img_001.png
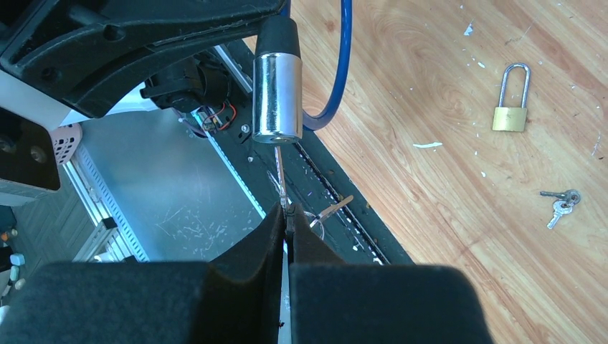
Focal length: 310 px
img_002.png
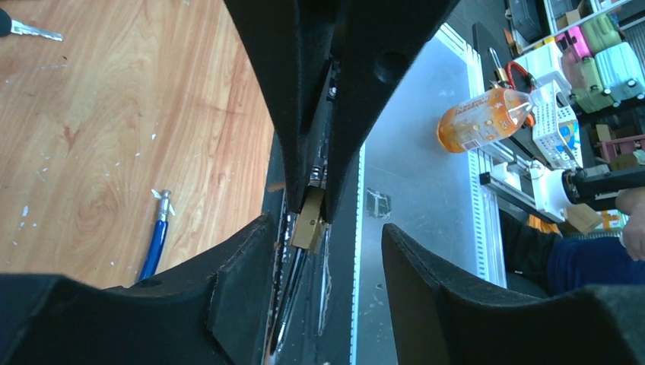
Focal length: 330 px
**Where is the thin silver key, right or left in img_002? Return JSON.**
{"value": "left"}

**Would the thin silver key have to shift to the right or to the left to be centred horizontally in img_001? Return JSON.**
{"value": "left"}

